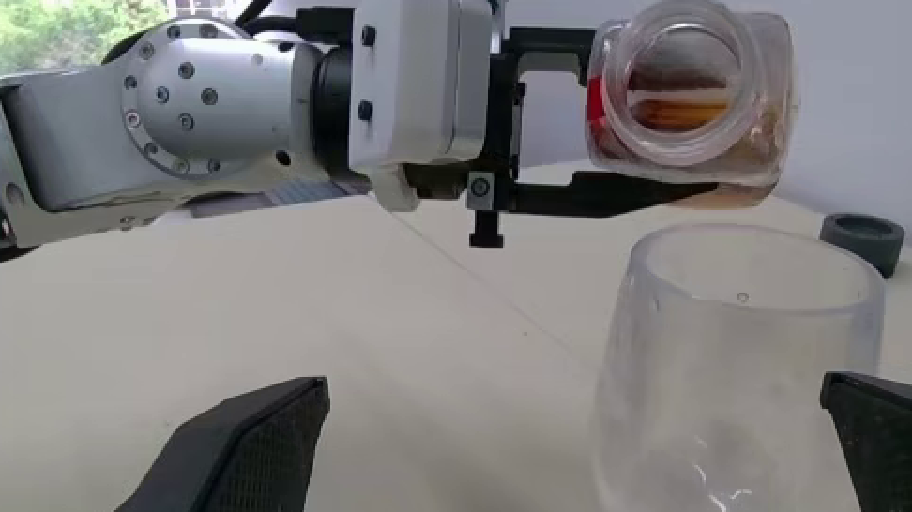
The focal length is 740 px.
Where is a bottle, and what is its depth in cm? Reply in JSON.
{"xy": [689, 77], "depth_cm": 19.4}
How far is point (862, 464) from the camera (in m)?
0.095
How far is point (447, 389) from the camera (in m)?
0.439
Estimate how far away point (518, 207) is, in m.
0.257
